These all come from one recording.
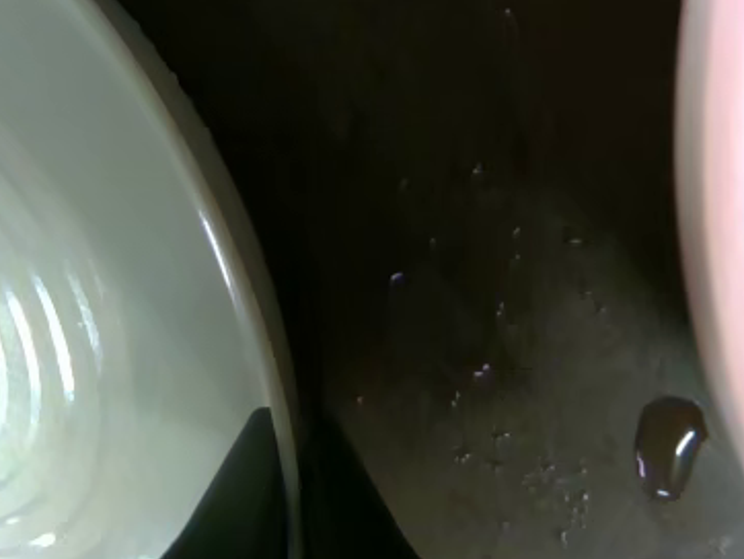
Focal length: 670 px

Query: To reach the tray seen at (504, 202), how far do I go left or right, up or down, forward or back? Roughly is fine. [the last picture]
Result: right by 27 mm; up by 36 mm; forward by 4 mm
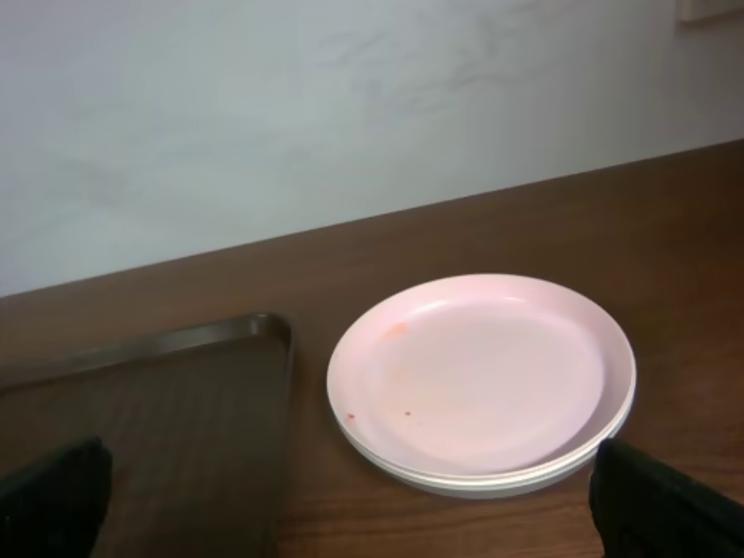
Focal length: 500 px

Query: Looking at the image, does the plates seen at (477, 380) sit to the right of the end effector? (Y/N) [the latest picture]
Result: Y
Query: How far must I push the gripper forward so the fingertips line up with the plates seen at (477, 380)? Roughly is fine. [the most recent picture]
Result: approximately 202 mm
